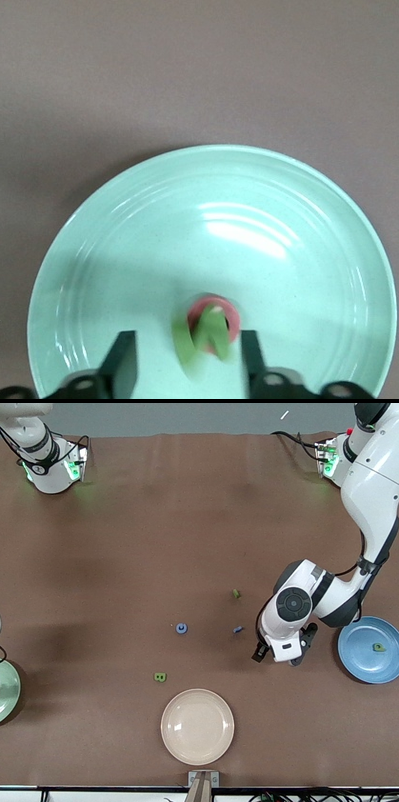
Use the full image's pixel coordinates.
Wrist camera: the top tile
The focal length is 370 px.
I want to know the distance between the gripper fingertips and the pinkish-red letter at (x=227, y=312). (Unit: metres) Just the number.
0.050
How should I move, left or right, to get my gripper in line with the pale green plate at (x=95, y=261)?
left
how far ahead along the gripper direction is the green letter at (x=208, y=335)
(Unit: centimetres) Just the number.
4.0
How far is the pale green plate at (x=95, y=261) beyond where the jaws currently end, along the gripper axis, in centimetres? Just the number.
3.6
